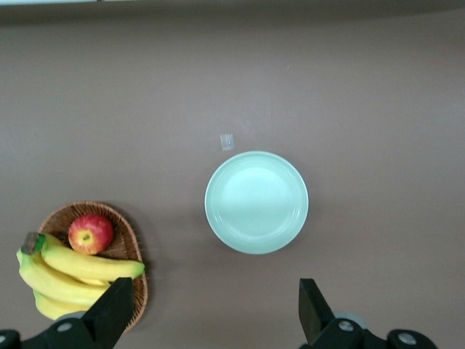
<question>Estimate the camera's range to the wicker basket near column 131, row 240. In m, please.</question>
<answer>About 0.548 meters</answer>
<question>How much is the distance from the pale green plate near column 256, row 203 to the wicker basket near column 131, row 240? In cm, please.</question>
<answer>About 25.5 centimeters</answer>
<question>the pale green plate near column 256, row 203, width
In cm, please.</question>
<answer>About 19.8 centimeters</answer>
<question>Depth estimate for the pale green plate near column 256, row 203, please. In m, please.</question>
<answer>About 0.554 meters</answer>
